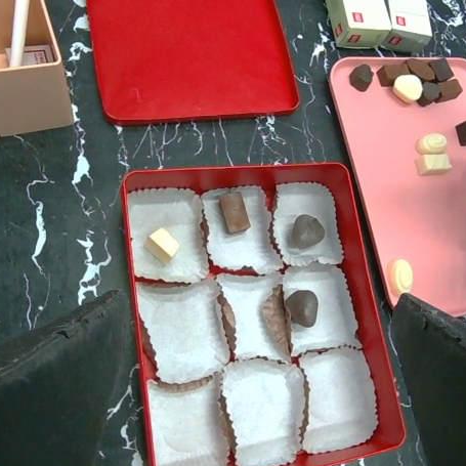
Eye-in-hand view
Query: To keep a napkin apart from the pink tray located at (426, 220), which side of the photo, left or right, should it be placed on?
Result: left
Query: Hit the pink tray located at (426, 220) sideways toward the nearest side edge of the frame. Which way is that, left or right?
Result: right
